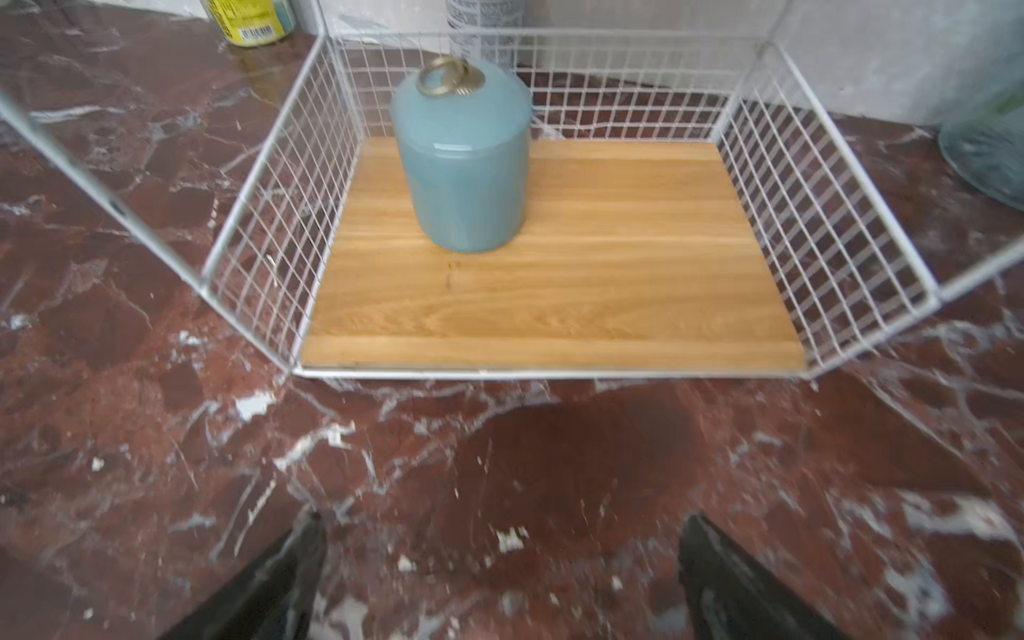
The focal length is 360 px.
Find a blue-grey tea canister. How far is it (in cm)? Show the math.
Position in the image: (460, 105)
Opposite edges: (399, 150), (528, 158)
Span in pixels = sqrt((528 - 399)^2 + (158 - 150)^2) = 129 px
Real span: about 6.7 cm
Depth = focal length * real span / span in pixels = 360 * 6.7 / 129 = 18.7 cm
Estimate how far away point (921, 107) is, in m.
0.35
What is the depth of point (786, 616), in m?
0.06
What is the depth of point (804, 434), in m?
0.20
